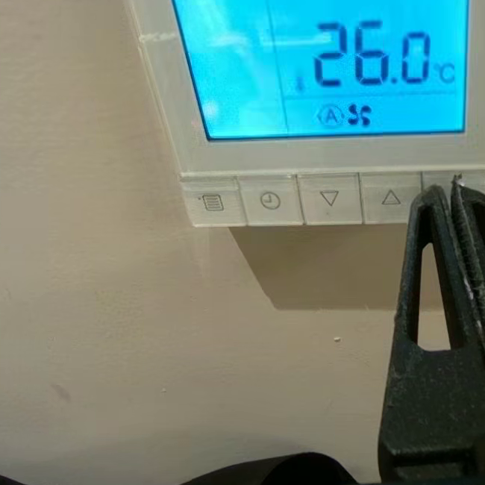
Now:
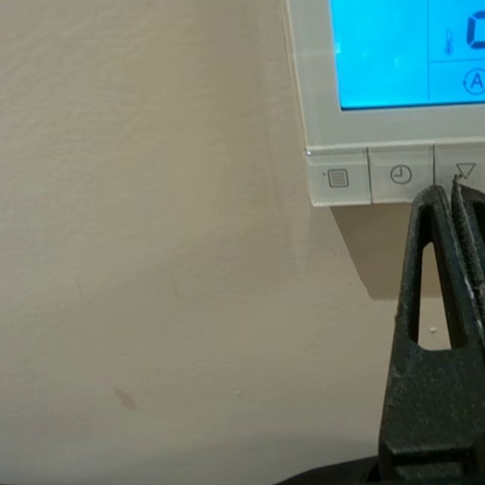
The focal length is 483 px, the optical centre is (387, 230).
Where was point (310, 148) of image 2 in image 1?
[183, 175]
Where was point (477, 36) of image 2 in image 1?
[325, 75]
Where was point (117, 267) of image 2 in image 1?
[38, 272]
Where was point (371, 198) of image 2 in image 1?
[246, 220]
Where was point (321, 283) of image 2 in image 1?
[228, 293]
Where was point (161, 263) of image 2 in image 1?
[78, 270]
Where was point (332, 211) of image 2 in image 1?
[229, 227]
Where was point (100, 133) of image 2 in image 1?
[8, 152]
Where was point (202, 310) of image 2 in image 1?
[120, 313]
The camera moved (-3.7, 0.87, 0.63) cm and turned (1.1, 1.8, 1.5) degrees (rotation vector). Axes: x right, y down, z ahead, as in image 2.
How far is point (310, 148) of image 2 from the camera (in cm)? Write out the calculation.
In image 1: (183, 175)
Lens distortion: small
Without the rotation = (183, 175) rotated by (-1.1, -1.8, -1.5) degrees = (164, 189)
Disparity in x = 164 − 310 = -146 px
Pixels from centre = 164 − 387 = -223 px
Depth = (focal length × move right − pixels from centre × move ahead) ÷ disparity = (483 × (-3.7) − (-223) × 0.63) ÷ (-146) = (-1787.1 − (-140.49)) ÷ (-146) = -1646.61 ÷ (-146) = 11.3 cm
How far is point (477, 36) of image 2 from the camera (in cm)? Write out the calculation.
In image 1: (325, 75)
Lens distortion: small
Without the rotation = (325, 75) rotated by (-1.1, -1.8, -1.5) degrees = (306, 86)
Disparity in x = 306 − 477 = -171 px
Pixels from centre = 306 − 387 = -81 px
Depth = (focal length × move right − pixels from centre × move ahead) ÷ disparity = (483 × (-3.7) − (-81) × 0.63) ÷ (-171) = (-1787.1 − (-51.03)) ÷ (-171) = -1736.07 ÷ (-171) = 10.2 cm
